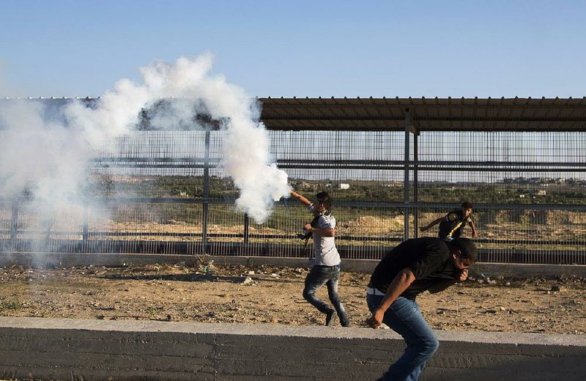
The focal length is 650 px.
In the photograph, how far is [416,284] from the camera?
4777 millimetres

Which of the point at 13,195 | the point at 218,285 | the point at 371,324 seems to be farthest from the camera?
the point at 13,195

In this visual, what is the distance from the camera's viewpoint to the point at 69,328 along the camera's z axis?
5.53m

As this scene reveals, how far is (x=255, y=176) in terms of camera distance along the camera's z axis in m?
10.2

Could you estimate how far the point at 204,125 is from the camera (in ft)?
41.5

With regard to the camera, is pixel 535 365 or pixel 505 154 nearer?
pixel 535 365

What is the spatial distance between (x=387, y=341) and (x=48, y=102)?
29.5ft

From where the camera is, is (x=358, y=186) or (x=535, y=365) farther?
(x=358, y=186)

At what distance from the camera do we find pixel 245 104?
37.6ft

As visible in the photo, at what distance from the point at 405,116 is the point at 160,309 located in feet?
20.8

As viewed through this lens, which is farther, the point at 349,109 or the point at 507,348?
the point at 349,109

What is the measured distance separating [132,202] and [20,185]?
216cm

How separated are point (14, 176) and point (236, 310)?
230 inches

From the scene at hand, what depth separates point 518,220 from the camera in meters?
13.2

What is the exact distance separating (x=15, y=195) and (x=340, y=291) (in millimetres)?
7035

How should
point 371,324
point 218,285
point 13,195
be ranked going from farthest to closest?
point 13,195 → point 218,285 → point 371,324

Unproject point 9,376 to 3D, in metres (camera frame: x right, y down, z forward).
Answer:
(-2.43, 1.60, 5.55)

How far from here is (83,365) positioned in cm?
549

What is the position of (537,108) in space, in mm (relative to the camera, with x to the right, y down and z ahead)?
(4558, -1538, 12086)

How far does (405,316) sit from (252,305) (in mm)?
4887

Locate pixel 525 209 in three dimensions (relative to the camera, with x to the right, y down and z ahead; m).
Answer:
(4.36, 0.36, 12.13)

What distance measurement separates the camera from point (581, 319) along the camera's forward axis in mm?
8609

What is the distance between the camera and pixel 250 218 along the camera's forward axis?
1312cm
